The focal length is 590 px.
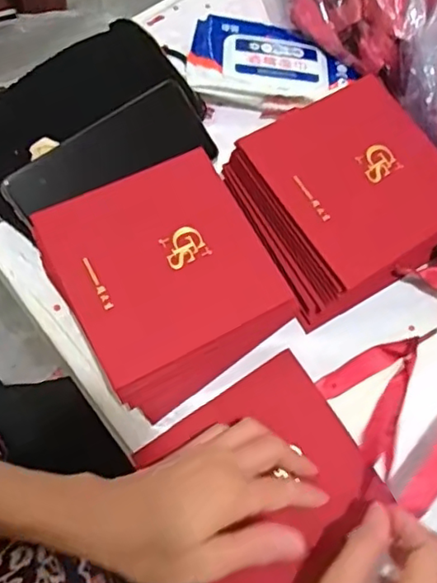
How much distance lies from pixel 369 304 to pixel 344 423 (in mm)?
98

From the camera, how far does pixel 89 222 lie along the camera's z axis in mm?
418

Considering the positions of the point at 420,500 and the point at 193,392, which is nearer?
the point at 420,500

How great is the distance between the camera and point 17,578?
0.474 m

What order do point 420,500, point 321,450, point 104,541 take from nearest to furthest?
point 104,541 < point 420,500 < point 321,450

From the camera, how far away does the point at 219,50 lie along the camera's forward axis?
0.518m

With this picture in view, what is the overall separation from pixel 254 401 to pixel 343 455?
0.075 m

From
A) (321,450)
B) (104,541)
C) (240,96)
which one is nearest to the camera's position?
(104,541)

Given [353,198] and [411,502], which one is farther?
[353,198]

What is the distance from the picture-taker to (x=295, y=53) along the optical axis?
0.524 m

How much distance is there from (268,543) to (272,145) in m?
0.270

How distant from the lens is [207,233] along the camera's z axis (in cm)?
42.8

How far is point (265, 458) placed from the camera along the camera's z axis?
1.264 ft

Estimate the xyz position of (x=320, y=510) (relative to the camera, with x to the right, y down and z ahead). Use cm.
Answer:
(7.1, 15.1, 41.4)

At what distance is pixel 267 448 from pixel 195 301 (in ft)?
0.372

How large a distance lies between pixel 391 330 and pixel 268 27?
0.302m

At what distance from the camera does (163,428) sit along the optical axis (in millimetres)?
433

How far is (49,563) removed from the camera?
1.606ft

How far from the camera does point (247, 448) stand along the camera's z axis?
38.7 cm

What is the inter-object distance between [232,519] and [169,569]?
0.140ft

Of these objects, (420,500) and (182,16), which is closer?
(420,500)

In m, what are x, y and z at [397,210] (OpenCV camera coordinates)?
(0.135, -0.061, 0.435)

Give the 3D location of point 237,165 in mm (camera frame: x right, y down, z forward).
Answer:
(15, -99, 457)
